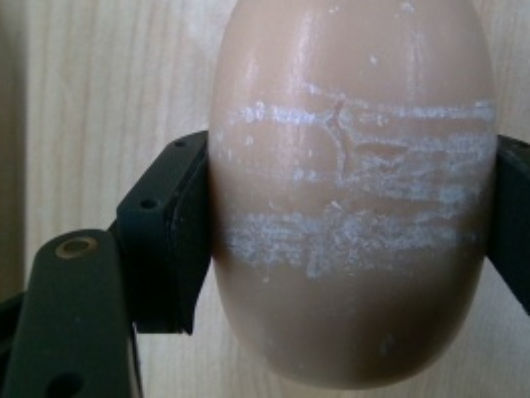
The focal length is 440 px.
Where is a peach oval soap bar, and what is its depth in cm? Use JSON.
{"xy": [352, 133], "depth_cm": 7.4}
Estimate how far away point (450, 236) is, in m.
0.080
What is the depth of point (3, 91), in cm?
12.9
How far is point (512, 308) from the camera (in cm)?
12.6
